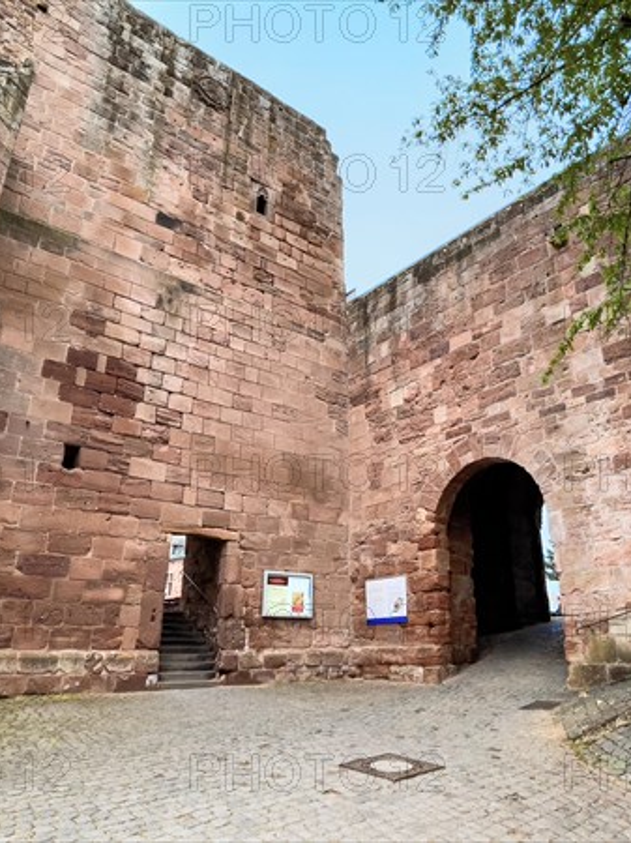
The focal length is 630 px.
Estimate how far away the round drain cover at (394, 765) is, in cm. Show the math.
Edge pixels: (369, 765), (413, 767)
Physical size ~ 28.8 cm
Size in the image = sqrt((413 - 369)**2 + (767 - 765)**2) = 44 px
Distance = focal length * physical size / size in the image = 630 * 28.8 / 44 = 412.4 cm
